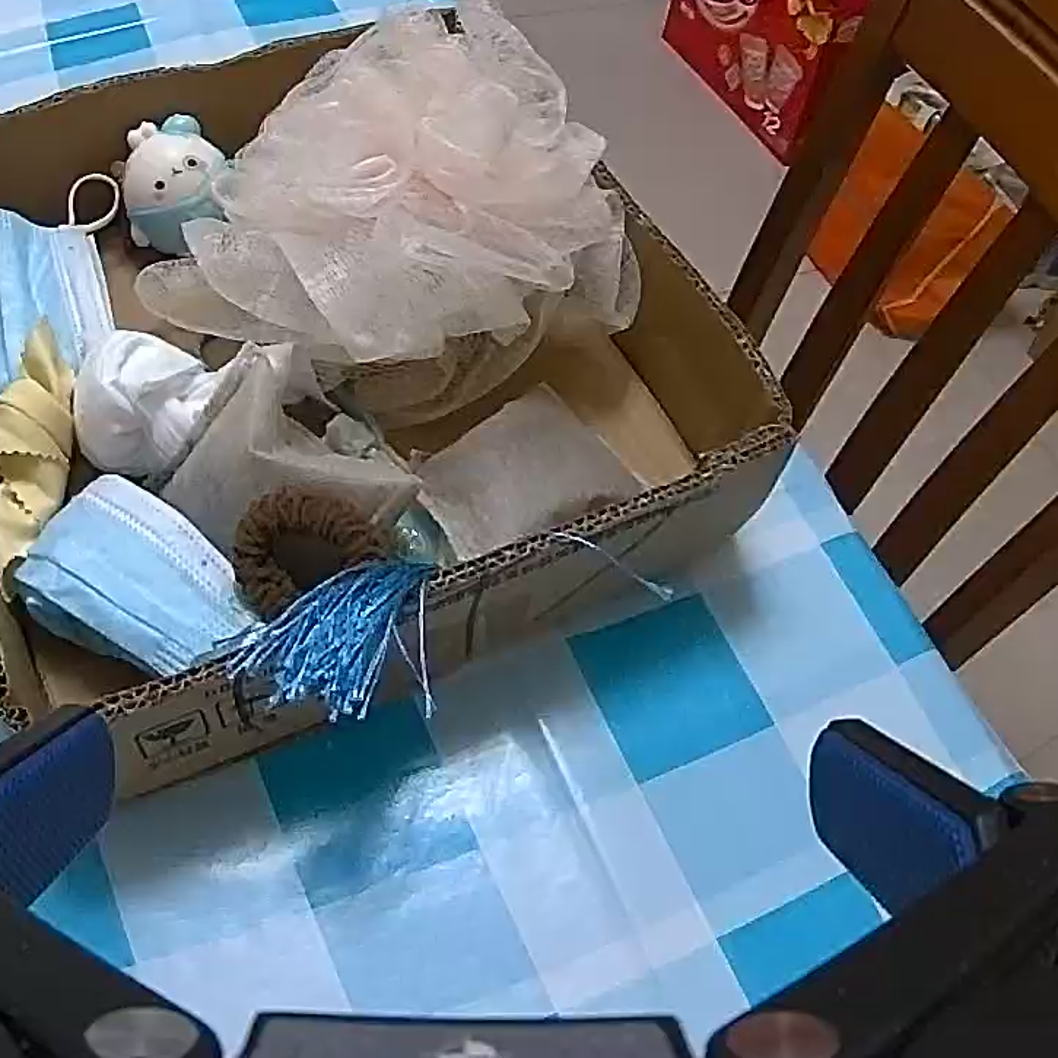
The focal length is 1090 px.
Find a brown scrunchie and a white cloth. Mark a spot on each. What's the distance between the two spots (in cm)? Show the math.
Brown scrunchie: pixel (301, 545), depth ~ 32.4 cm
White cloth: pixel (140, 391), depth ~ 34.9 cm
Difference across the image ~ 7.6 cm
Depth difference = 34.9 - 32.4 = 2.5 cm
Distance = sqrt(difference across the image**2 + depth difference**2) = sqrt(7.6**2 + 2.5**2) = 8.0 cm
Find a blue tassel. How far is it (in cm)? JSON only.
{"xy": [330, 625], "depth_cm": 27.9}
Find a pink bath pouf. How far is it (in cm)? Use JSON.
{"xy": [418, 187], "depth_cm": 33.6}
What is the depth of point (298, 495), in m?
0.33
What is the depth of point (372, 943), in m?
0.31
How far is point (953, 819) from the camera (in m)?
0.10
